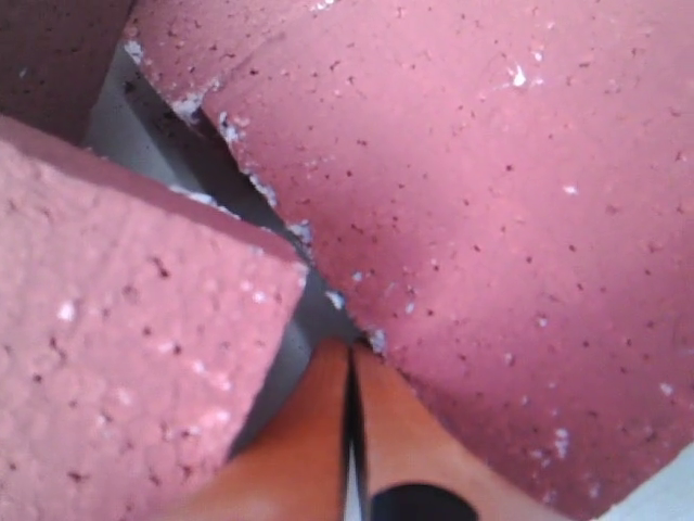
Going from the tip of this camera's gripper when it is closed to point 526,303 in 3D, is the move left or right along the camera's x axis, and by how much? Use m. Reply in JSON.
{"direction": "right", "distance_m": 0.033}

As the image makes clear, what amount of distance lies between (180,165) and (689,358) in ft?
0.51

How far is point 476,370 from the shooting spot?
102 millimetres

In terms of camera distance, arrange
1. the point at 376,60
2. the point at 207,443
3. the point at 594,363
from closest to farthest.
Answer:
the point at 207,443
the point at 594,363
the point at 376,60

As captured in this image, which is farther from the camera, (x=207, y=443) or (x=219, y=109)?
(x=219, y=109)

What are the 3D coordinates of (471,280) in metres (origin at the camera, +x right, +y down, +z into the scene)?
(0.025, 0.009, 0.106)

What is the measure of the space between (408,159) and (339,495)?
71 mm

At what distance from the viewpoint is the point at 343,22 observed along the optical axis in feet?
0.42

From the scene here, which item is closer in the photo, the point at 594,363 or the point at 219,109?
the point at 594,363

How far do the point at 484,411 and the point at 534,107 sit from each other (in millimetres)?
63

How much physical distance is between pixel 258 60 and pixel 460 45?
49 mm

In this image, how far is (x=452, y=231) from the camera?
11.0cm

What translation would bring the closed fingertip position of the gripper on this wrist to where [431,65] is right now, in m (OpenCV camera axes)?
(0.018, -0.070, 0.001)

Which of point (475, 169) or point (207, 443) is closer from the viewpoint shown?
point (207, 443)

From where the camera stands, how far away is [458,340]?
10.4cm

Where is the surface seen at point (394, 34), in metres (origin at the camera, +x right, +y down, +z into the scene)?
(0.011, -0.047, 0.125)

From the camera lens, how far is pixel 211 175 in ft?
0.59

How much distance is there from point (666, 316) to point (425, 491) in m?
0.06

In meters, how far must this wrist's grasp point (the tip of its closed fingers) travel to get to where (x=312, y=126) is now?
0.06

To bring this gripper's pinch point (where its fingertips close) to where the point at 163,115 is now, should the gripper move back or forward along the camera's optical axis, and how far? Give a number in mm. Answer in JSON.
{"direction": "forward", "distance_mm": 72}

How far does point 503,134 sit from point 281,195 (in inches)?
1.96

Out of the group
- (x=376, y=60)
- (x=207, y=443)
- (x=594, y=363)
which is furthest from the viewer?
(x=376, y=60)

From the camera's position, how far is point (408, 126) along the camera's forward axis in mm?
118

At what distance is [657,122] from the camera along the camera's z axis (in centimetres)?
10.8

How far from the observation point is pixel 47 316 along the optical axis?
0.07 metres

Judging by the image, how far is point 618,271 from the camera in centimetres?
10.2

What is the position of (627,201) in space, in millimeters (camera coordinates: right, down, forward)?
(55, -7, 105)
